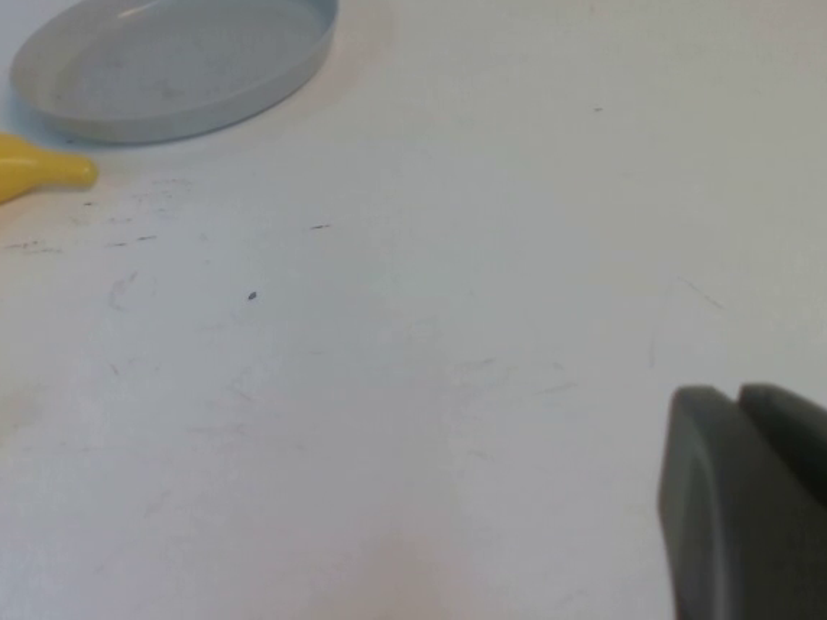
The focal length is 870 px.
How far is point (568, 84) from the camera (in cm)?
43.2
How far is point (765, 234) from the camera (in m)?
0.334
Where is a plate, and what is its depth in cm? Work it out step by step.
Location: (180, 52)
Edges: (17, 93), (336, 13)
Span in the image = sqrt((336 - 17)^2 + (93 - 13)^2) = 329 px
True span ≈ 17.7 cm
Depth = focal length * true span / span in the image = 870 * 17.7 / 329 = 46.8 cm
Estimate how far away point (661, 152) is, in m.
0.381
